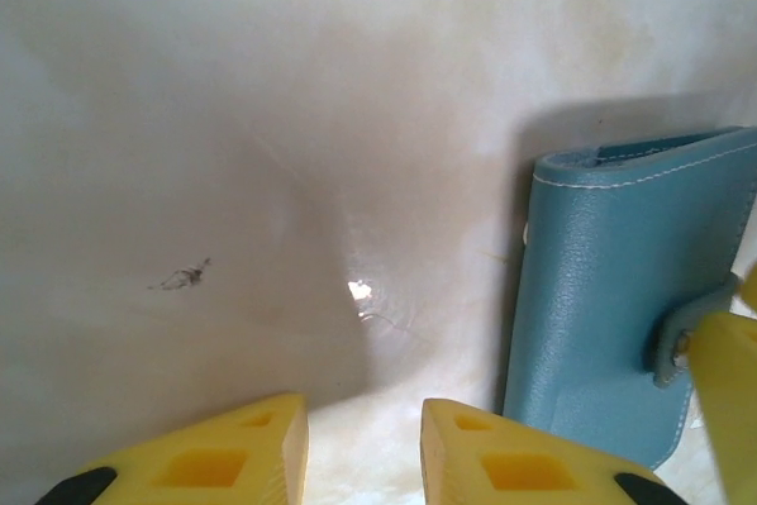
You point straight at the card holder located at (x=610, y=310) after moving 2 inches right and 0 inches up.
